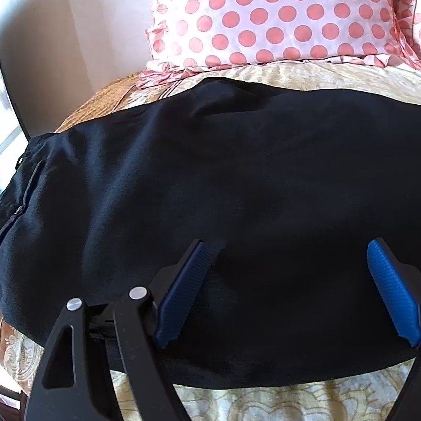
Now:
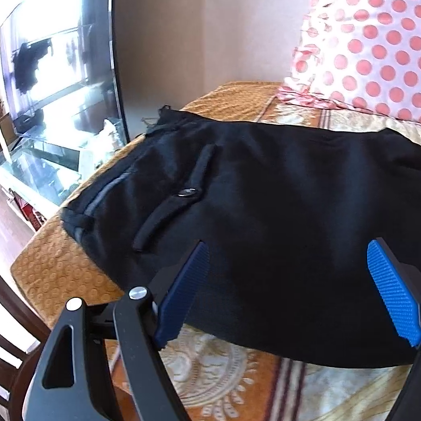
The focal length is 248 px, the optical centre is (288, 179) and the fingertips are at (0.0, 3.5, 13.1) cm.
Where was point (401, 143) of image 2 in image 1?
[214, 90]
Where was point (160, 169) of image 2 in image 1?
[13, 196]
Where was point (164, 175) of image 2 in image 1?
[14, 200]
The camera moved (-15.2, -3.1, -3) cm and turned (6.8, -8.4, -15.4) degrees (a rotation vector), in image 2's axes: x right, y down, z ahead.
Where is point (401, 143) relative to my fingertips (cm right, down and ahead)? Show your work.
Same point in image 1: (214, 90)
Lens distortion: too large to triangulate
Depth ≈ 27.8 cm
Right of the camera ≈ 13.7 cm
Down from the camera ≈ -4.4 cm
Offset = (right, down, depth) - fingertips = (13.7, -4.4, 27.8) - (0.0, 3.5, 13.1) = (13.7, -7.9, 14.7) cm
Between the fingers? no
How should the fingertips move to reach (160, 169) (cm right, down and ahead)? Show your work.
Same point in image 1: (13, 196)
Lens distortion: too large to triangulate
Depth ≈ 20.7 cm
Right of the camera ≈ -11.8 cm
Down from the camera ≈ -1.0 cm
Offset = (right, down, depth) - fingertips = (-11.8, -1.0, 20.7) - (0.0, 3.5, 13.1) = (-11.8, -4.5, 7.6) cm
Between the fingers? no
